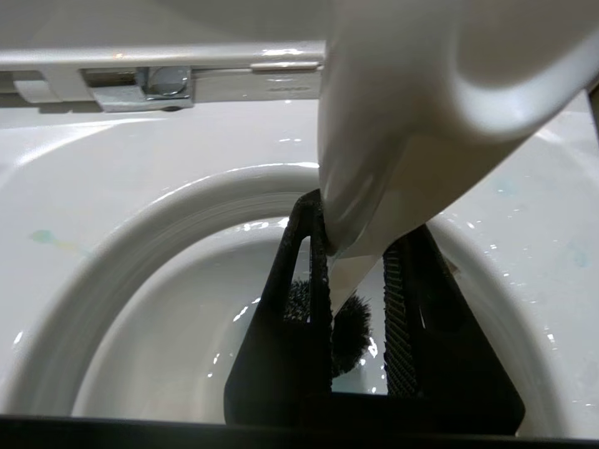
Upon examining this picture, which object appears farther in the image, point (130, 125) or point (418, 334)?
point (130, 125)

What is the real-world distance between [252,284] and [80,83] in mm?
169

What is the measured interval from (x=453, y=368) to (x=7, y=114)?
0.296m

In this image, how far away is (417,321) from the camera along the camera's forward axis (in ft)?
0.274

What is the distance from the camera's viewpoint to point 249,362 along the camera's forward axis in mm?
77

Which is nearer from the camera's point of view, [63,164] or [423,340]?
[423,340]

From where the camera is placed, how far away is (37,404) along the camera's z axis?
0.218m

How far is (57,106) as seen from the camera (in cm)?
25.8

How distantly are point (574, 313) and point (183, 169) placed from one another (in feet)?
0.769

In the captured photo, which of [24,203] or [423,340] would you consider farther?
[24,203]

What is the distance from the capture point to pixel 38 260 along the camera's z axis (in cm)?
22.1

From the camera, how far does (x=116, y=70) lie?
0.232 meters

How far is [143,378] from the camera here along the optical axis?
293 mm

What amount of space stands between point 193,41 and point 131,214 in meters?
0.101

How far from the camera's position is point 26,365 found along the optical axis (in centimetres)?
20.6

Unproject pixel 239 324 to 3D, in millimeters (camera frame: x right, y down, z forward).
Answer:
(-47, 81, 324)

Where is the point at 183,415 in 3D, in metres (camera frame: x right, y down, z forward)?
(-0.088, 0.146, 0.309)

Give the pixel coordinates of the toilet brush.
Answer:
(413,125)
